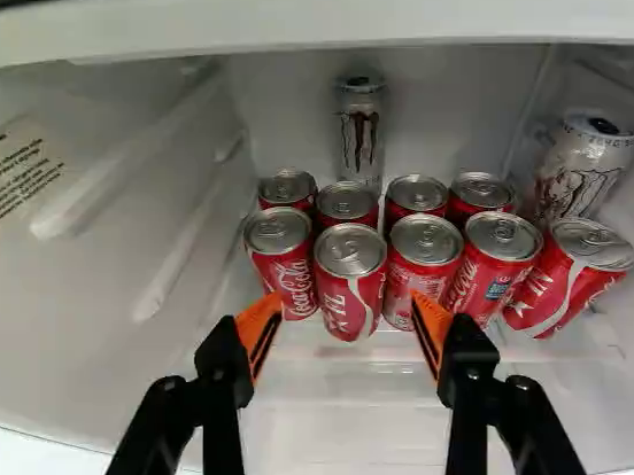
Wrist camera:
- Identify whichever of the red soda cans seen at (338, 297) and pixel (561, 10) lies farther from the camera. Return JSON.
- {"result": "red soda cans seen at (338, 297)"}
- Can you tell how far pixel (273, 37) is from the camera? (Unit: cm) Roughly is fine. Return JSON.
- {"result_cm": 9}
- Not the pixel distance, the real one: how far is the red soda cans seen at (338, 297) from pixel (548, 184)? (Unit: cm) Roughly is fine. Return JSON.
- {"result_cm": 21}
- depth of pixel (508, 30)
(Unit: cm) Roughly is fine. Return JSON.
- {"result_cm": 8}
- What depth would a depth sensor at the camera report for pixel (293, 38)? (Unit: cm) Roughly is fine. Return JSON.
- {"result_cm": 9}
